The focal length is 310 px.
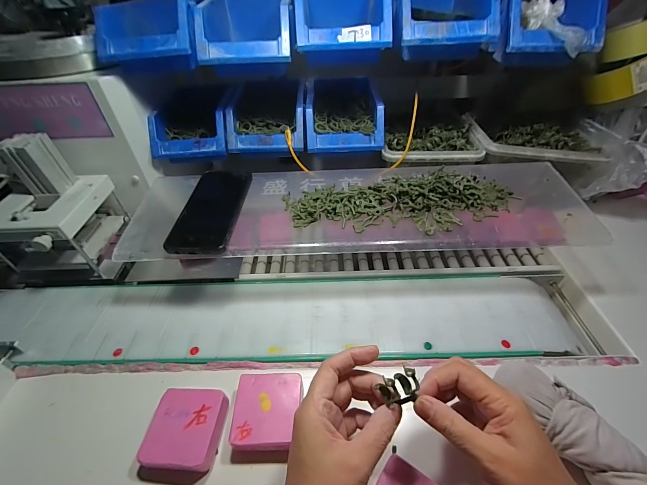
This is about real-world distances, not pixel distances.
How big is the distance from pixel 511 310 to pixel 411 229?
16.8cm

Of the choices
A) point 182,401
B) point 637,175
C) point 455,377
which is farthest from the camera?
point 637,175

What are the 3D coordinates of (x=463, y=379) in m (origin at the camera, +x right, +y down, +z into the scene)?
(0.110, 0.107, 0.240)

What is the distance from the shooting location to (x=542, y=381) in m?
0.291

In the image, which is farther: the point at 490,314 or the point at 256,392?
the point at 490,314

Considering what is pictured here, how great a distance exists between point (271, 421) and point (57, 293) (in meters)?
0.379

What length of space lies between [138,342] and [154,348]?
24mm

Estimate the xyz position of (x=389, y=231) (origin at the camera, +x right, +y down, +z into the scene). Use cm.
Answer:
(8.4, -1.4, 38.7)

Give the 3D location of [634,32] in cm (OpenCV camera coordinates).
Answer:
(43.8, -29.6, 43.0)

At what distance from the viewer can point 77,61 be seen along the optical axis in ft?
1.487

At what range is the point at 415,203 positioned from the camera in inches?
15.63

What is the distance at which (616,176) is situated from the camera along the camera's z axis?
18.63 inches

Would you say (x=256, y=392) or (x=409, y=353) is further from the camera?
(x=409, y=353)

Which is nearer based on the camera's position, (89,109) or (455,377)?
(455,377)

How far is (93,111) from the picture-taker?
1.427 ft

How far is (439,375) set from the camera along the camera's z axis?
0.811 ft

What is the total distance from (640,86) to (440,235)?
0.383 meters

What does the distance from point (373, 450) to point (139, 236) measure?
364 mm

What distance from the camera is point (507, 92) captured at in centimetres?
56.1

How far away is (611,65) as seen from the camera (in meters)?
0.477

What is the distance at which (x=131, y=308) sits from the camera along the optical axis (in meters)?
0.419

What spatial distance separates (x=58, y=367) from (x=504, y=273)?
23.81 inches

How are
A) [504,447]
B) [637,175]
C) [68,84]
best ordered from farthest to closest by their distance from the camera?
[637,175]
[68,84]
[504,447]
